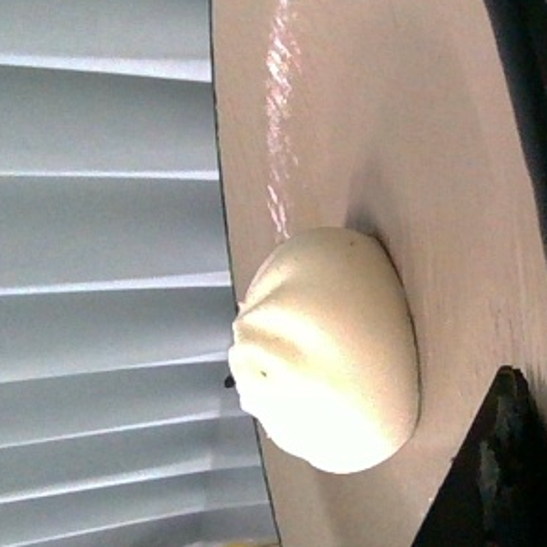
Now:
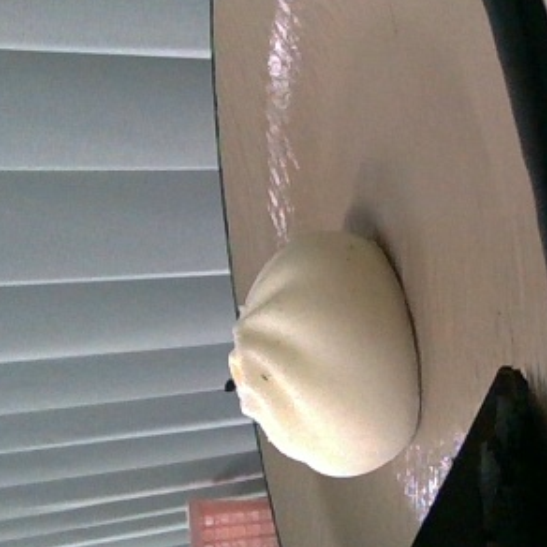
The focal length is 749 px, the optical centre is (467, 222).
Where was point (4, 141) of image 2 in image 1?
out of view
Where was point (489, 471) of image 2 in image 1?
on the gripper
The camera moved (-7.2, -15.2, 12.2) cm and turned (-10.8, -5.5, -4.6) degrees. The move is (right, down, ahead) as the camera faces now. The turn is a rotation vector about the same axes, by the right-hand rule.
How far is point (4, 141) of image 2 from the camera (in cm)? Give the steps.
Match in image 1: out of view, so can't triangulate
Depth ≈ 47.3 cm
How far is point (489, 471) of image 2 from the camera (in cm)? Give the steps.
Match in image 1: it moves with the camera, so can't triangulate
Depth ≈ 7.5 cm
